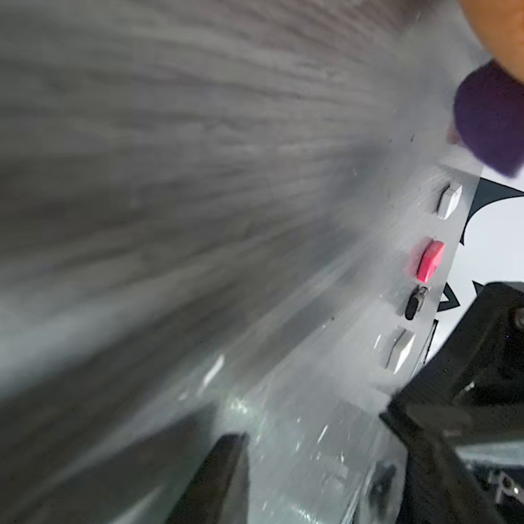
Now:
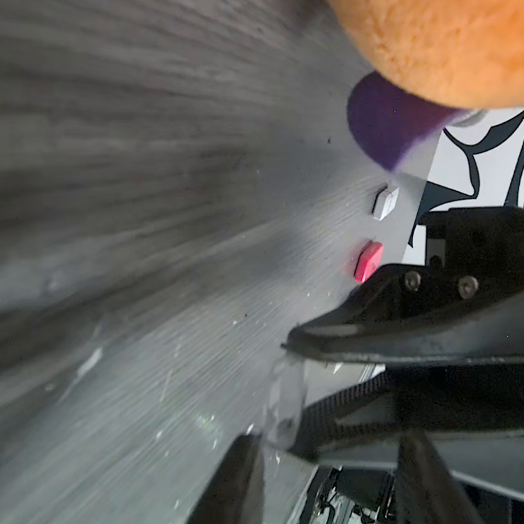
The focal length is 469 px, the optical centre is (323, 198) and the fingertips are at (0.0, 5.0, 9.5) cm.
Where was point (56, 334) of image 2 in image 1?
[192, 342]
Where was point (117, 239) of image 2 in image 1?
[245, 247]
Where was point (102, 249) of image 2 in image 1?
[233, 257]
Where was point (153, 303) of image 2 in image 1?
[266, 309]
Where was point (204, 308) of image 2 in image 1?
[302, 314]
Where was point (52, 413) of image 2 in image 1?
[186, 421]
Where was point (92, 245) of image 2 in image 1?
[226, 253]
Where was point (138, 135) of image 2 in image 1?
[271, 140]
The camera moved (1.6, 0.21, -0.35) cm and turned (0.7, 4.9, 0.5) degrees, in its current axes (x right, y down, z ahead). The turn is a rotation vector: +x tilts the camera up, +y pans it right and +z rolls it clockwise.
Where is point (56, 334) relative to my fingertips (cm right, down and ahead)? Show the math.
In image 1: (192, 342)
Lens distortion: small
Corrected for the turn = (192, 342) rotated by (-0.7, -4.9, -0.5) degrees = (148, 354)
Shift in x = 148 − 56 = 92 px
Pixels from centre = 148 − 323 = -175 px
Depth = (focal length × move right − pixels from centre × move ahead) ÷ shift = (469 × 1.6 − (-175) × (-0.35)) ÷ 92 = (750.4 − 61.25) ÷ 92 = 689.15 ÷ 92 = 7.5 cm
Right of the camera ≈ -4.3 cm
Down from the camera ≈ 2.0 cm
Offset = (right, down, depth) − fingertips = (-4.3, 2.0, 7.5) − (0.0, 5.0, 9.5) = (-4.3, -3.0, -2.0) cm
Is that point where the fingertips would close? no
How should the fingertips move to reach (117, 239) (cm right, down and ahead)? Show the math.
In image 1: (245, 247)
Lens distortion: small
Corrected for the turn = (245, 247) rotated by (-0.7, -4.9, -0.5) degrees = (203, 255)
Shift in x = 203 − 117 = 86 px
Pixels from centre = 203 − 323 = -120 px
Depth = (focal length × move right − pixels from centre × move ahead) ÷ shift = (469 × 1.6 − (-120) × (-0.35)) ÷ 86 = (750.4 − 42) ÷ 86 = 708.4 ÷ 86 = 8.2 cm
Right of the camera = (x − centre x) × depth ÷ focal length = (117 − 323) × 8.2 ÷ 469 = -3.6 cm
Down from the camera = (y − centre y) × depth ÷ focal length = (239 − 198) × 8.2 ÷ 469 = 0.7 cm
Offset = (right, down, depth) − fingertips = (-3.6, 0.7, 8.2) − (0.0, 5.0, 9.5) = (-3.6, -4.3, -1.3) cm
Is that point where the fingertips would close? no
